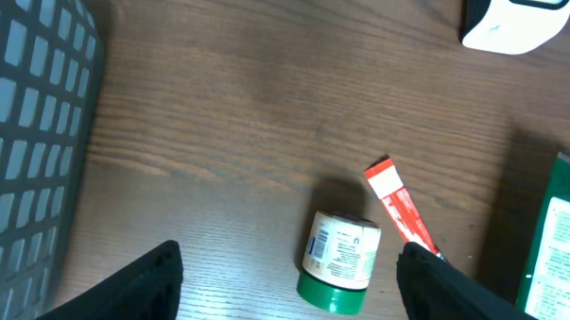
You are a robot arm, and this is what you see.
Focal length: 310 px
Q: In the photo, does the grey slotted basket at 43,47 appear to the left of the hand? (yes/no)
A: Yes.
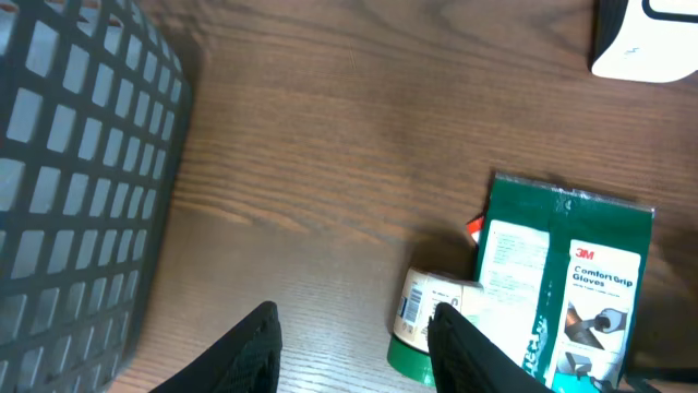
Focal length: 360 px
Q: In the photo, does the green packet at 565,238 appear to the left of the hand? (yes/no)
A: No.
